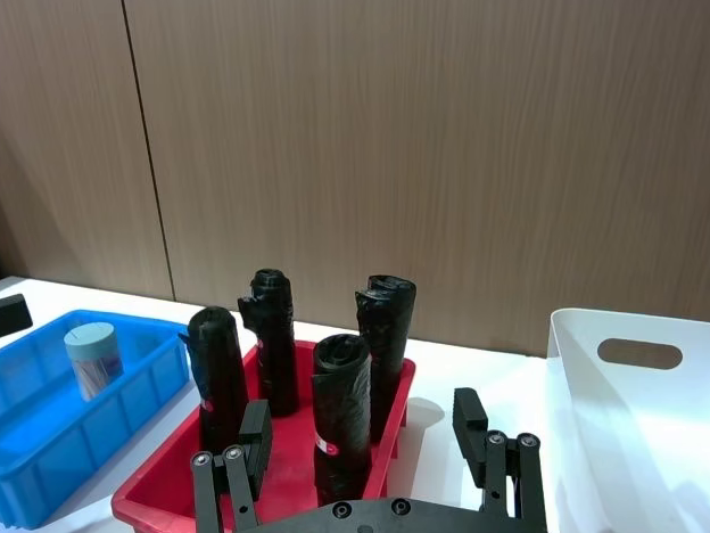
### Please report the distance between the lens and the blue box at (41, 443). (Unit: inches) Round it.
14 inches.

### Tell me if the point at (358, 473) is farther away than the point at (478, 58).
No.

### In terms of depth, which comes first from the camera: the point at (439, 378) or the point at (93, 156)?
The point at (439, 378).

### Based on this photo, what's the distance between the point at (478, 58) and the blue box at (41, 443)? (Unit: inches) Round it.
22 inches.

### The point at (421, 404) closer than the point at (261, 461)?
No.

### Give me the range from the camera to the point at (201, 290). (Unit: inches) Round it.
29 inches.

